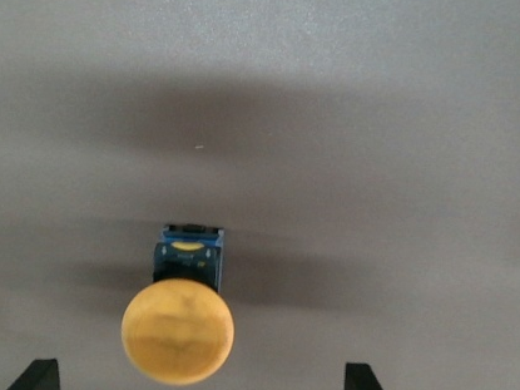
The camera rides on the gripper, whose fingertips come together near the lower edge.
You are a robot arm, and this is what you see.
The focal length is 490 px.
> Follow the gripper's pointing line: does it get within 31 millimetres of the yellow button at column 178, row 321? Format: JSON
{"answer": true}
